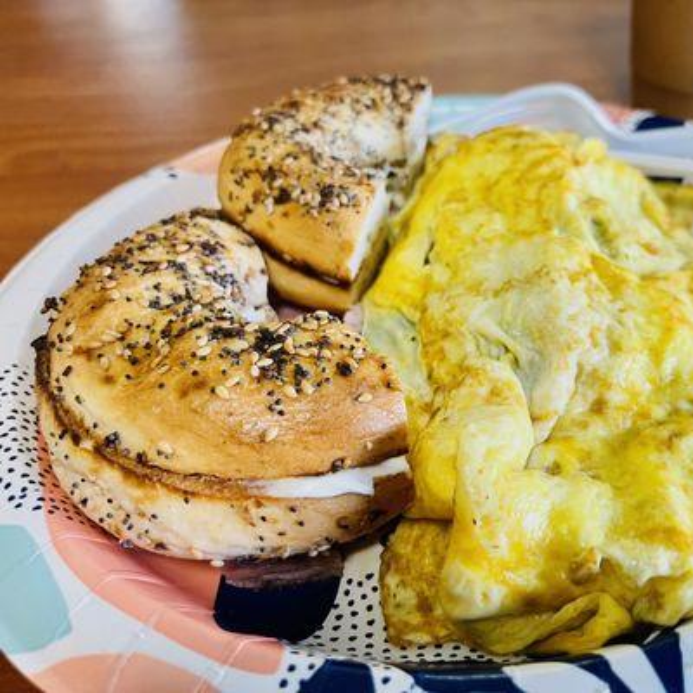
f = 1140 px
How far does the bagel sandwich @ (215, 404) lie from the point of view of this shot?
It's 27.7 cm away.
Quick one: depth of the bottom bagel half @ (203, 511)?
Its depth is about 27.7 cm.
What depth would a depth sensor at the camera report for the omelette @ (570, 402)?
30.1 cm or so.
